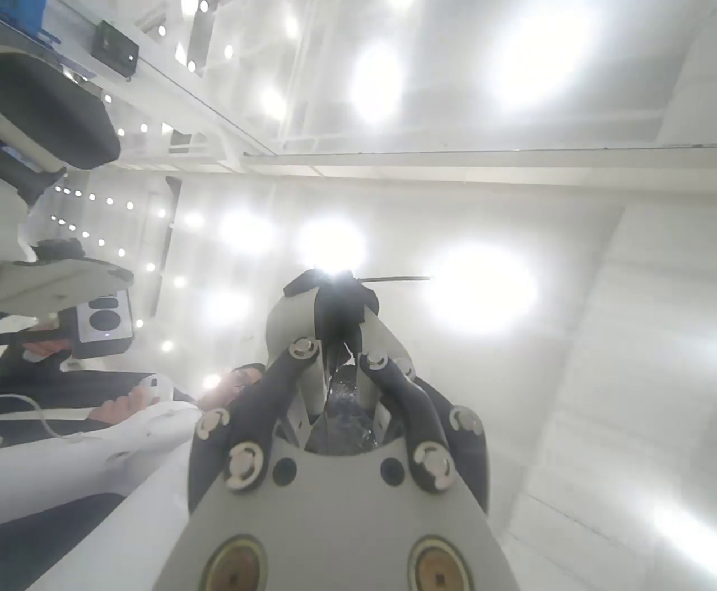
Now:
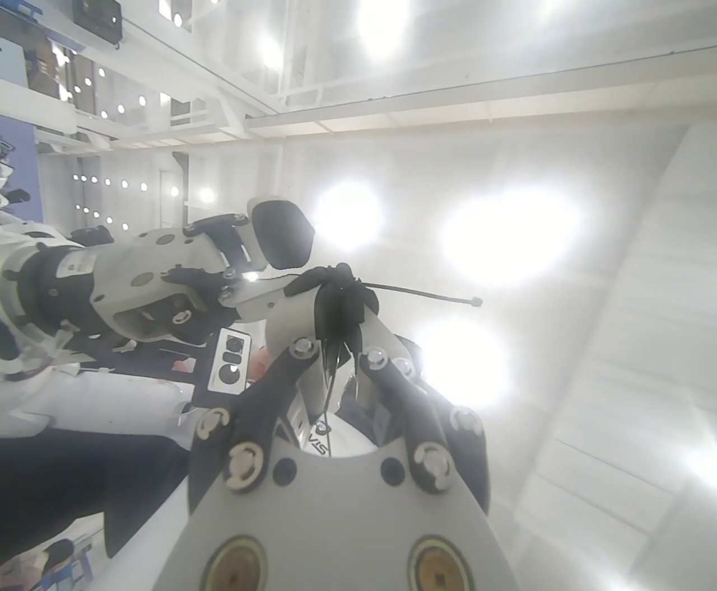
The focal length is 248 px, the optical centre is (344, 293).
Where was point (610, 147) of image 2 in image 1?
[565, 215]
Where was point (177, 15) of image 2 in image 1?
[191, 62]
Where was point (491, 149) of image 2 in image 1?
[465, 206]
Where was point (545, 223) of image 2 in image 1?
[513, 275]
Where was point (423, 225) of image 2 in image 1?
[403, 267]
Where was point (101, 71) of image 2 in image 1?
[107, 98]
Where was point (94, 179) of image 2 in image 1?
[78, 193]
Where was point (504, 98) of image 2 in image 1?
[476, 166]
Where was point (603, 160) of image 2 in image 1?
[559, 225]
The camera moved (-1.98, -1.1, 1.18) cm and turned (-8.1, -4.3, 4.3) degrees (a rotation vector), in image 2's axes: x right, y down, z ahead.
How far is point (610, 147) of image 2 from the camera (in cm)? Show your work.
Match in image 1: (565, 215)
Lens distortion: small
Corrected for the turn = (565, 215) rotated by (8.1, 4.3, -4.3) degrees = (608, 146)
Disparity in x = 608 - 610 = -2 px, too small to triangulate
Depth ≈ 433.3 cm
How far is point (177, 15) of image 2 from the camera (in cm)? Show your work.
Match in image 1: (191, 62)
Lens distortion: small
Corrected for the turn = (191, 62) rotated by (8.1, 4.3, -4.3) degrees = (175, 14)
Disparity in x = 175 - 177 = -2 px, too small to triangulate
Depth ≈ 650.6 cm
